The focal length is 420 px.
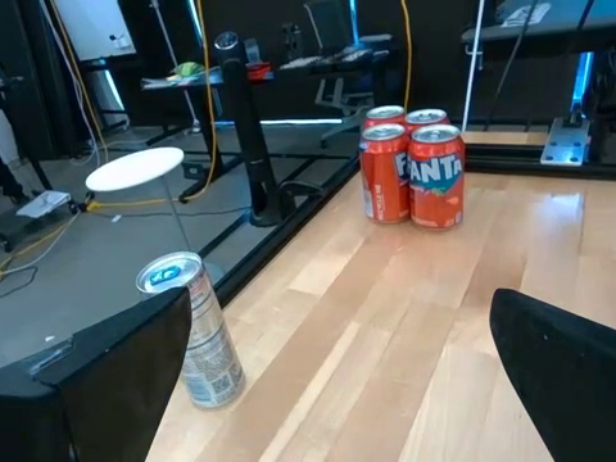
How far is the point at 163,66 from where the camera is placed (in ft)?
15.210

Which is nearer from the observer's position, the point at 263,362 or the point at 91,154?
the point at 263,362

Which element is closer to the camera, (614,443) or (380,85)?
(614,443)

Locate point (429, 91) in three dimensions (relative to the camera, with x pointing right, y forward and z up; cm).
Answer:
(87.4, 305.3, 100.9)

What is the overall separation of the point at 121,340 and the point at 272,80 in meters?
2.663

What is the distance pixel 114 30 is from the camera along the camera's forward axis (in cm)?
474.3

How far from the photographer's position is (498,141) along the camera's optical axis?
745 mm

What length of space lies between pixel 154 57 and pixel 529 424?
5.163 meters

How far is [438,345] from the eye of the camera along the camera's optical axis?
0.382 metres

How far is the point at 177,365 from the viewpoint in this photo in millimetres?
97

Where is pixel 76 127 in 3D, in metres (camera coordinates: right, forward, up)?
(-2.715, 4.733, 1.211)

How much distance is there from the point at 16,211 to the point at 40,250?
2.908 ft

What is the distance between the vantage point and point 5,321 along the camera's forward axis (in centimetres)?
221.9

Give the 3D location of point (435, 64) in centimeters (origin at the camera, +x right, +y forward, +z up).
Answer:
(88.5, 293.4, 115.7)

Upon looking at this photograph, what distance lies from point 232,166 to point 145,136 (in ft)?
6.742

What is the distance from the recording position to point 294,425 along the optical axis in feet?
1.100

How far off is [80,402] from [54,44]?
5.449 meters

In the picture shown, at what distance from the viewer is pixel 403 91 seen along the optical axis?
3.161 m

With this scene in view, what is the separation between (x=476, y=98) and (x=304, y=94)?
2.935 meters

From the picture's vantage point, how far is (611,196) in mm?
551

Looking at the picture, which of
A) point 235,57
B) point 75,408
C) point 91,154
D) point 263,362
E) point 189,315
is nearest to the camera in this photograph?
point 75,408

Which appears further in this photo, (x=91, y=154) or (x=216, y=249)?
(x=91, y=154)

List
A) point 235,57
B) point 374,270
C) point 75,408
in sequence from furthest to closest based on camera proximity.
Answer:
point 235,57 > point 374,270 > point 75,408
